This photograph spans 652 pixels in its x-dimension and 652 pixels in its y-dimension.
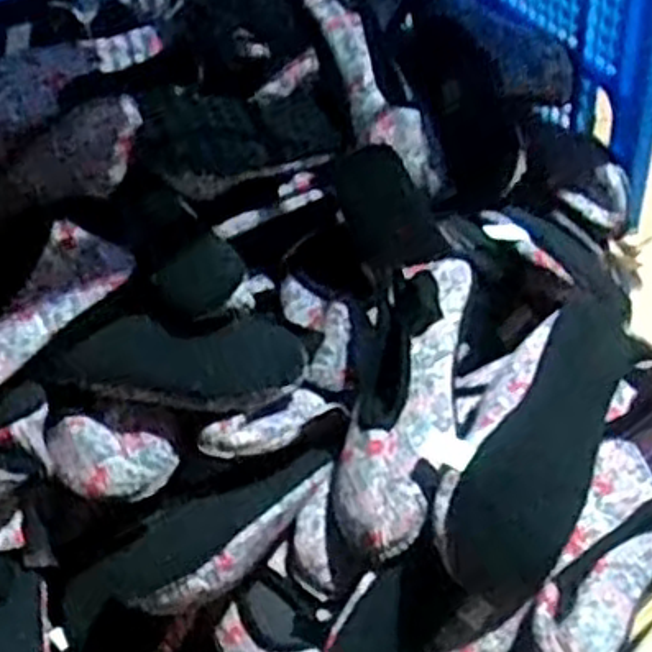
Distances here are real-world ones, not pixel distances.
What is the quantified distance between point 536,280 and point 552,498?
257mm

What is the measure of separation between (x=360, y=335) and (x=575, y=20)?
429mm

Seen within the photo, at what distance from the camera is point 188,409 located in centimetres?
78.1

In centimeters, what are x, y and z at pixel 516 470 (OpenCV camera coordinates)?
(13.3, 10.1, 69.0)

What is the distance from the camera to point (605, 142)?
3.332 feet

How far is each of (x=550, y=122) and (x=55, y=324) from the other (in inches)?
20.12

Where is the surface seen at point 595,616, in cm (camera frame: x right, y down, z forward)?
(18.0, 19.4, 64.6)

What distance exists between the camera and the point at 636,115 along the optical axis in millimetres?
958

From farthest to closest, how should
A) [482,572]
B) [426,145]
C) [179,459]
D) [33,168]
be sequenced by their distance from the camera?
[426,145] > [33,168] > [179,459] > [482,572]

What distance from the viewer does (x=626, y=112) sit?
97.0cm

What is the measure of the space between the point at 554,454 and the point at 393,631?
0.566ft

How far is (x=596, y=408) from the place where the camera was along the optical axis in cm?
77.4

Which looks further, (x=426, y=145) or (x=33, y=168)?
(x=426, y=145)

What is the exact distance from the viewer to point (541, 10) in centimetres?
105.5

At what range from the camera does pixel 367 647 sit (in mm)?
685

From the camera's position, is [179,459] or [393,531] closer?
[393,531]

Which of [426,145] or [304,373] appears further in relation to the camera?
[426,145]

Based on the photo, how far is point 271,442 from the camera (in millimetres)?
746

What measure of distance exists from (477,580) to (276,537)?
153 mm

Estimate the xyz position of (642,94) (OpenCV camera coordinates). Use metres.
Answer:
(0.299, -0.218, 0.942)

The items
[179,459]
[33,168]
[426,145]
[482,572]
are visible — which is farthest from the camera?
[426,145]

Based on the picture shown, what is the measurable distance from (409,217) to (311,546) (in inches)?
12.04

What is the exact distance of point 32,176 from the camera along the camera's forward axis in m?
0.861
